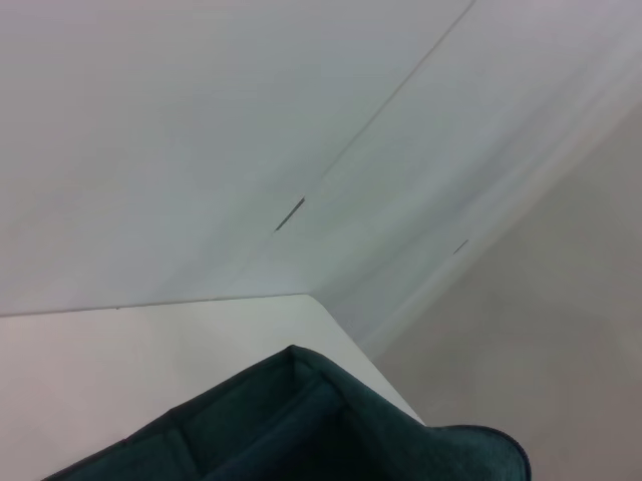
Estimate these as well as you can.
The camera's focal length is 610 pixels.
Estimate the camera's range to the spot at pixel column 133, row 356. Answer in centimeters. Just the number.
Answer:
49.6
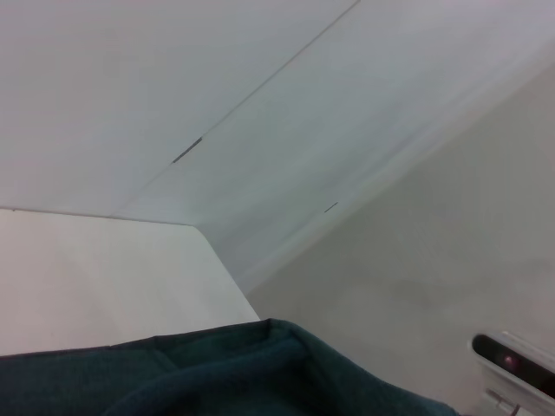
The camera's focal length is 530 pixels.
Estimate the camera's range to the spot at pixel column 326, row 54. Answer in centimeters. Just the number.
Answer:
60.0
